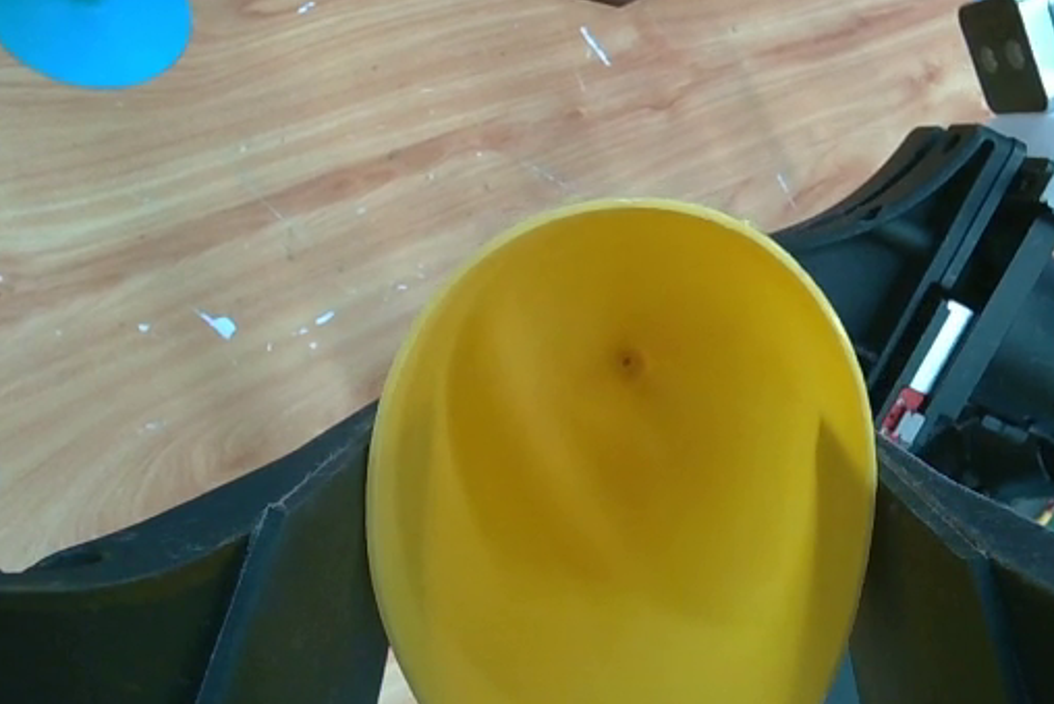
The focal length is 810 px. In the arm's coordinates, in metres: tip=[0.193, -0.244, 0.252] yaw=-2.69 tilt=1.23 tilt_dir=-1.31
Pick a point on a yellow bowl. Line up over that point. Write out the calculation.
Yellow bowl: pixel (623, 468)
Going straight down, the gripper lands at: (595, 435)
Offset right in the image ~ 0.006 m
Offset up in the image ~ -0.005 m
Image right, in the arm's axes = (cos(yaw), sin(yaw)) = (cos(-2.69), sin(-2.69)) = (-0.900, -0.436)
Image up, in the arm's axes = (-sin(yaw), cos(yaw)) = (0.436, -0.900)
Move = offset right * image right + offset up * image up = 0.006 * (-0.900, -0.436) + (-0.005) * (0.436, -0.900) = (-0.008, 0.002) m
Goal = tip + move = (0.193, -0.244) + (-0.008, 0.002) = (0.185, -0.242) m
Length of the move = sqrt((-0.008)**2 + 0.002**2) = 0.008 m
Lined up to begin with (within 0.02 m)? 0.008 < 0.02, so yes
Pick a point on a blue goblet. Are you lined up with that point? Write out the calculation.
Blue goblet: pixel (79, 1)
Going straight down, the gripper lands at: (595, 435)
Offset right in the image ~ -0.145 m
Offset up in the image ~ 0.197 m
Image right, in the arm's axes = (cos(yaw), sin(yaw)) = (cos(-2.69), sin(-2.69)) = (-0.900, -0.436)
Image up, in the arm's axes = (-sin(yaw), cos(yaw)) = (0.436, -0.900)
Move = offset right * image right + offset up * image up = -0.145 * (-0.900, -0.436) + 0.197 * (0.436, -0.900) = (0.216, -0.114) m
Goal = tip + move = (0.193, -0.244) + (0.216, -0.114) = (0.409, -0.358) m
Length of the move = sqrt(0.216**2 + (-0.114)**2) = 0.244 m
Lined up (within 0.02 m)? 0.244 >= 0.02, so no
